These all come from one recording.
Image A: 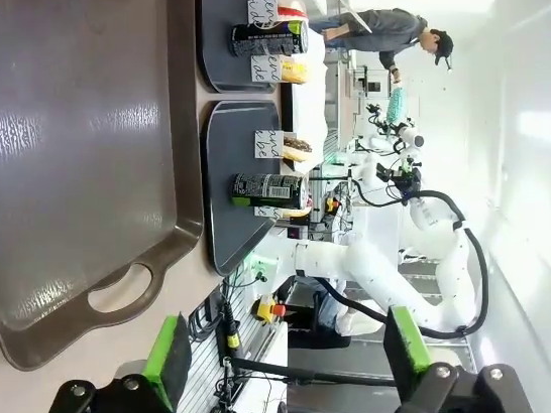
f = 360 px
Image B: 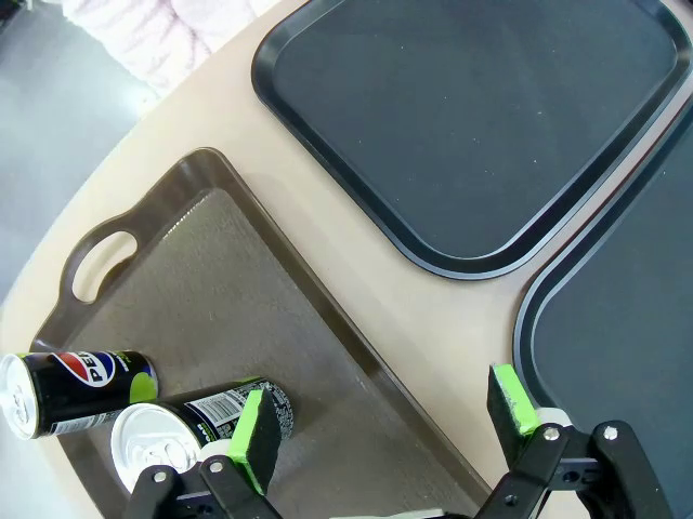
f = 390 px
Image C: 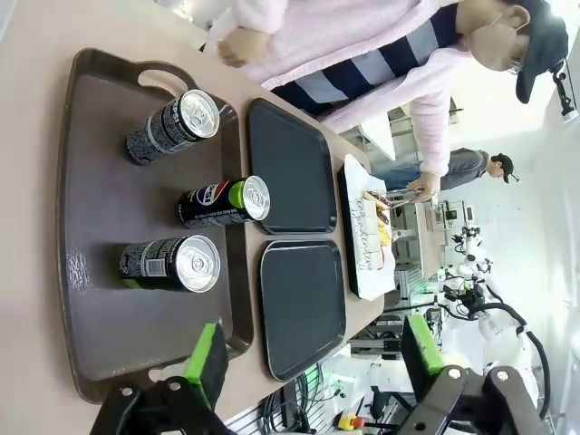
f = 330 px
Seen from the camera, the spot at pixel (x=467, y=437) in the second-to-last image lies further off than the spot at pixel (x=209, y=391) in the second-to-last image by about 4.5cm.
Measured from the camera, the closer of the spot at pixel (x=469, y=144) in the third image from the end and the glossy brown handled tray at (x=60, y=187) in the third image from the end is the glossy brown handled tray at (x=60, y=187) in the third image from the end.
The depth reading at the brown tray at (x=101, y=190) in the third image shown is 31.5cm.
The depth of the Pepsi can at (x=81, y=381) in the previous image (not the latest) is 19.2cm.
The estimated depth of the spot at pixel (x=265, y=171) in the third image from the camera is 59.4cm.
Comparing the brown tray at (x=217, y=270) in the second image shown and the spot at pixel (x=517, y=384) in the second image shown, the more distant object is the brown tray at (x=217, y=270) in the second image shown.
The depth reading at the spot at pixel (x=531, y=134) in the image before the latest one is 23.8cm.
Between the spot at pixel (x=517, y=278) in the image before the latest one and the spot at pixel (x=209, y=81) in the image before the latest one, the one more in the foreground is the spot at pixel (x=517, y=278) in the image before the latest one.
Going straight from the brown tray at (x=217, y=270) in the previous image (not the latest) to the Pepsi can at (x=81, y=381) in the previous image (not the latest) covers 12.2cm.
